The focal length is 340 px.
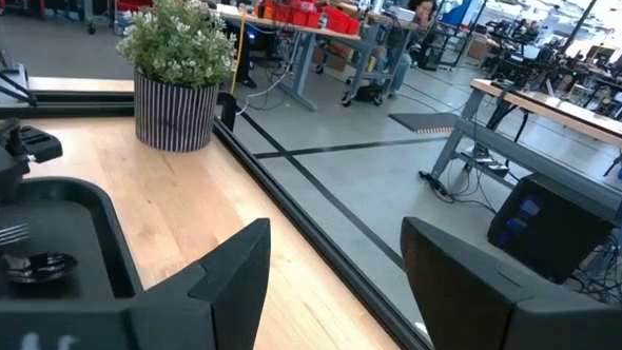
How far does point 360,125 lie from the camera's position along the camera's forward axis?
11.748 ft

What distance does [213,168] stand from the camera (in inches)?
21.96

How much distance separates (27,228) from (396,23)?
12.758ft

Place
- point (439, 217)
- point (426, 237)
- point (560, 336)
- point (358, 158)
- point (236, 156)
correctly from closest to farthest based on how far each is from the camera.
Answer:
point (560, 336) < point (426, 237) < point (236, 156) < point (439, 217) < point (358, 158)

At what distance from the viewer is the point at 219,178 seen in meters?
0.536

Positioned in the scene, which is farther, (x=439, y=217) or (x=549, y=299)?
(x=439, y=217)

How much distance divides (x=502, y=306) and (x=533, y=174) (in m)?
2.423

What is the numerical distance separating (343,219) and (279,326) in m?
1.751

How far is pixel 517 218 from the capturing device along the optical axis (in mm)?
2120

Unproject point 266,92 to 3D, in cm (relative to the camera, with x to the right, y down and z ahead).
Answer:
(-49.5, -90.9, 371.6)

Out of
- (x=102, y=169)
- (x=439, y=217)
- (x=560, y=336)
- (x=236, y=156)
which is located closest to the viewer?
(x=560, y=336)

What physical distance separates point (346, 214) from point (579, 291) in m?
1.393

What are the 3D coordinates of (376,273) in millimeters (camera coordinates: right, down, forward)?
(336, 504, 1748)

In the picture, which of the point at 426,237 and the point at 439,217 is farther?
the point at 439,217

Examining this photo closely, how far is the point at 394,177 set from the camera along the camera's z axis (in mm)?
2750

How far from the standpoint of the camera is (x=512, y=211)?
6.992ft

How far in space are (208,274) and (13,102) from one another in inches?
25.94

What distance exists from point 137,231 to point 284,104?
10.733 ft

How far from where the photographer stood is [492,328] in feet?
0.208

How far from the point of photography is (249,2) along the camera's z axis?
290.5 cm

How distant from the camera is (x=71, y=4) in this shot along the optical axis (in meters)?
4.163

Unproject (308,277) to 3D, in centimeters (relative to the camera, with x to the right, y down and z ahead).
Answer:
(-0.4, 12.4, 41.0)

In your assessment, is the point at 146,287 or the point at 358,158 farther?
the point at 358,158
